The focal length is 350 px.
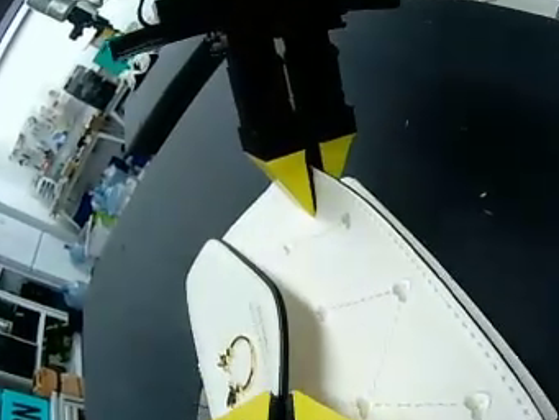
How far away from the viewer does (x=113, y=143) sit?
4340 millimetres

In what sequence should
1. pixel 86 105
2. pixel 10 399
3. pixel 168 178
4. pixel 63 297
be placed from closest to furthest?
pixel 168 178
pixel 10 399
pixel 63 297
pixel 86 105

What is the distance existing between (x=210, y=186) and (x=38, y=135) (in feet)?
16.741

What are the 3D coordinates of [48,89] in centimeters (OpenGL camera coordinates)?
(-315.3, 184.2, -386.0)

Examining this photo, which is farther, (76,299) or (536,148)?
(76,299)

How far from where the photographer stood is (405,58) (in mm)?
253

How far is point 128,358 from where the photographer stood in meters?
0.379

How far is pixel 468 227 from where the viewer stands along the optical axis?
160 millimetres

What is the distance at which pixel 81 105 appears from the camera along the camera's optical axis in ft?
13.649

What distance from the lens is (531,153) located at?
148mm

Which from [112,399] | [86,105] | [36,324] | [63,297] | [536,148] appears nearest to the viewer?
[536,148]

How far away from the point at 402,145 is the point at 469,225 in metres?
0.078

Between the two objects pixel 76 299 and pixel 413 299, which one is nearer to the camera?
pixel 413 299

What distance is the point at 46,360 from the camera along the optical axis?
9.741ft

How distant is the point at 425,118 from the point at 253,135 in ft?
0.397

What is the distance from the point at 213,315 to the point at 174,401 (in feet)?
0.476

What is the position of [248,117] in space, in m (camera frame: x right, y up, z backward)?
(-0.015, 0.044, -0.161)

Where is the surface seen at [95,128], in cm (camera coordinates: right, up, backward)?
(-242.7, 118.5, -413.0)

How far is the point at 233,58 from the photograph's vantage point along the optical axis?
0.145 m

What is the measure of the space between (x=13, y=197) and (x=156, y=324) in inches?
200.49

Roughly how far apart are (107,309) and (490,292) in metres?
0.561

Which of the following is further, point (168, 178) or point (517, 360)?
point (168, 178)

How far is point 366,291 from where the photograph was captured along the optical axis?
132 millimetres
